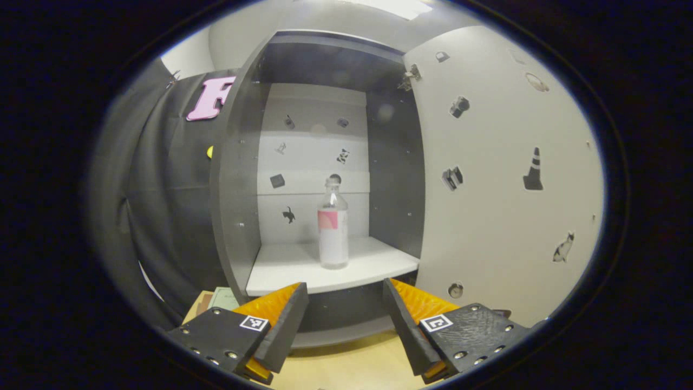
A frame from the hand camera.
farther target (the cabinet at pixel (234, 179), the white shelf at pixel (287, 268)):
the white shelf
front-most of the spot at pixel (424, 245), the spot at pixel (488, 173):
the spot at pixel (488, 173)
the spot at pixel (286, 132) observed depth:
0.500 meters
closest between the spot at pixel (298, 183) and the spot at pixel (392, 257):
the spot at pixel (392, 257)
